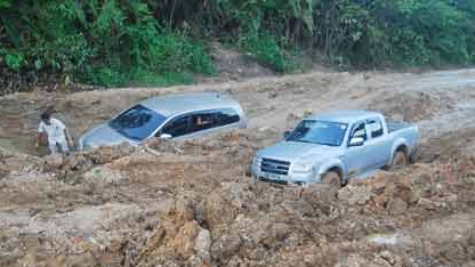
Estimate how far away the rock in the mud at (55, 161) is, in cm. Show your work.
Edges: (45, 160), (63, 160)
Physical size ≈ 36.3 cm
Size in the image = 63 - 45 = 18 px
Focal length ≈ 580 px
Distance = focal length × physical size / size in the image = 580 × 36.3 / 18 = 1169.7 cm
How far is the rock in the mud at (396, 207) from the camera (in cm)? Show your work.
Edges: (386, 206), (407, 206)
Physical size ≈ 34.6 cm
Size in the image = 407 - 386 = 21 px
Distance = focal length × physical size / size in the image = 580 × 34.6 / 21 = 955.6 cm
